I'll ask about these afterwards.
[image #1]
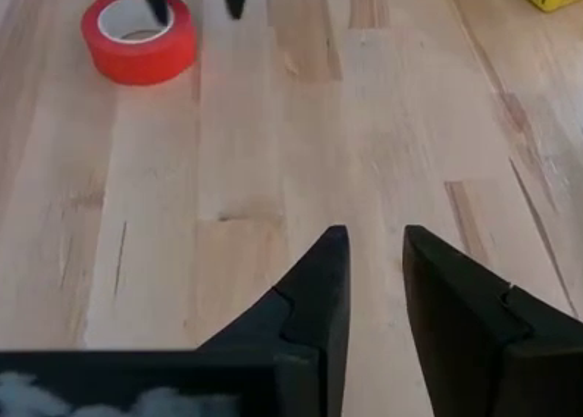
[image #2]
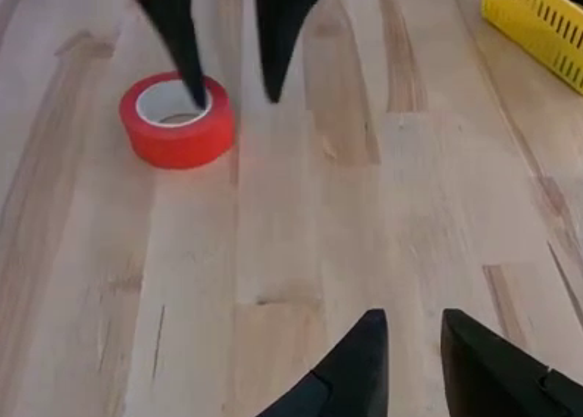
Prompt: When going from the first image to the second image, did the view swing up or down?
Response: Up

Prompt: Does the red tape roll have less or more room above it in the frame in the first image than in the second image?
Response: Less

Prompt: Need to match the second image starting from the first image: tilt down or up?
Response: Up

